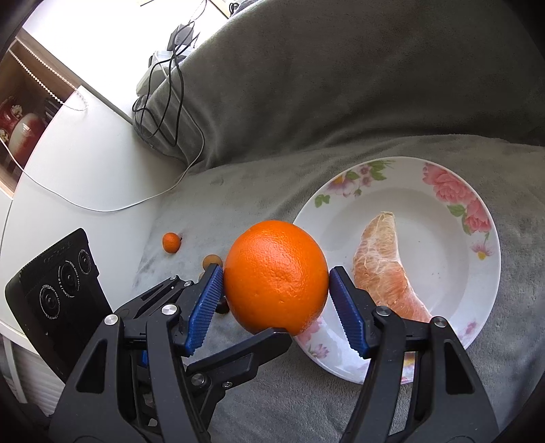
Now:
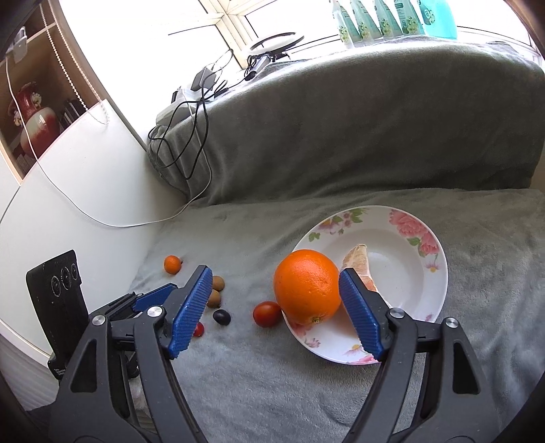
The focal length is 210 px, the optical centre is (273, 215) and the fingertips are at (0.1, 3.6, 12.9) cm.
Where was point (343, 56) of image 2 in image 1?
out of view
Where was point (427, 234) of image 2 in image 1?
[475, 202]
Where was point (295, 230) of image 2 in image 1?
[299, 192]
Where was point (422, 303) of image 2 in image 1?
[465, 304]
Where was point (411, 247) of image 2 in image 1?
[453, 218]
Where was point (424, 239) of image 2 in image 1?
[471, 208]
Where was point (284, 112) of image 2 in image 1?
[267, 47]
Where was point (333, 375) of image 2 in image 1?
[345, 384]
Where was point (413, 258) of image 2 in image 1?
[456, 235]
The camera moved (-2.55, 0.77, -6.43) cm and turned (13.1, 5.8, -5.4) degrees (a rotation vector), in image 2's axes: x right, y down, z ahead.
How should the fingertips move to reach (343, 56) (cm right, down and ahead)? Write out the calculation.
Same point in image 1: out of view, so can't triangulate
Depth by eye ≈ 19.0 cm
Right of the camera ≈ 8.4 cm
Down from the camera ≈ -19.1 cm
From the fingertips = (right, down, depth) - fingertips = (8.4, -19.1, 19.0) - (0.1, 3.6, 12.9) = (8.3, -22.7, 6.1) cm
Between the fingers? no
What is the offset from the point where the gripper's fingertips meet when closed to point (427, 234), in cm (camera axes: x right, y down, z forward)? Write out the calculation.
Same point in image 1: (475, 202)
Lens distortion: too large to triangulate
Depth by eye ≈ 17.5 cm
Right of the camera ≈ 16.0 cm
Down from the camera ≈ 2.0 cm
From the fingertips = (right, down, depth) - fingertips = (16.0, 2.0, 17.5) - (0.1, 3.6, 12.9) = (15.9, -1.6, 4.6) cm
Between the fingers? no
